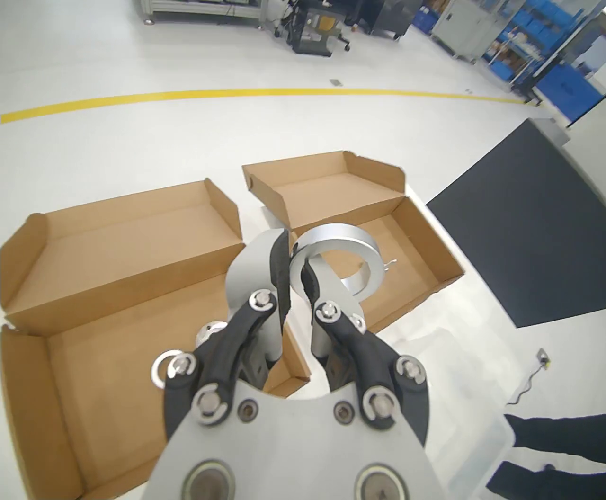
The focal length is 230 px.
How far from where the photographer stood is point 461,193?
1.063 meters

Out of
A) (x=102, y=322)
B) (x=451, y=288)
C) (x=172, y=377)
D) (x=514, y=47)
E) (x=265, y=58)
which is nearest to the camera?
(x=172, y=377)

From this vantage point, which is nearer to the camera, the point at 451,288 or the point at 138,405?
the point at 138,405

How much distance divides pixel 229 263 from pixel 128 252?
157 millimetres

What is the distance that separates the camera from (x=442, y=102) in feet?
9.674

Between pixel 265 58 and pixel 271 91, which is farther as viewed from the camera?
pixel 265 58

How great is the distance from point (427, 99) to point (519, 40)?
12.362ft

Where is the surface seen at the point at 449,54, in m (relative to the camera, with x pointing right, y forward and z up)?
(3.190, 4.327, 4.127)

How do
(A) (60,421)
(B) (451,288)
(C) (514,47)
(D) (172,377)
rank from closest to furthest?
(D) (172,377) < (A) (60,421) < (B) (451,288) < (C) (514,47)

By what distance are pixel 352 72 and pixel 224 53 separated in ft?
4.793

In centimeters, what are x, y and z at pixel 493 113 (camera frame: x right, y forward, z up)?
(323.2, 343.5, 228.7)

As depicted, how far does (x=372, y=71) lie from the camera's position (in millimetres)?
2716

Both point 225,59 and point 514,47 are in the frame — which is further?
point 514,47

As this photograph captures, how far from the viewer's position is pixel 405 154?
208.6 cm

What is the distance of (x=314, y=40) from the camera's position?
2.374 metres

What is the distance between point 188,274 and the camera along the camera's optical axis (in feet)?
1.148

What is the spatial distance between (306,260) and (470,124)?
404.7cm

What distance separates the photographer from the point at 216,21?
7.360 feet

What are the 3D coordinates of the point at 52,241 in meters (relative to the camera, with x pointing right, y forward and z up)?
(-0.445, 0.385, 0.022)

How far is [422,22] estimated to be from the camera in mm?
4318

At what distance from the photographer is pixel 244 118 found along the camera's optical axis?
166.6 cm

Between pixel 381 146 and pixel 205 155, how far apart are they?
1523 mm

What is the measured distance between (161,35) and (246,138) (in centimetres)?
148.6
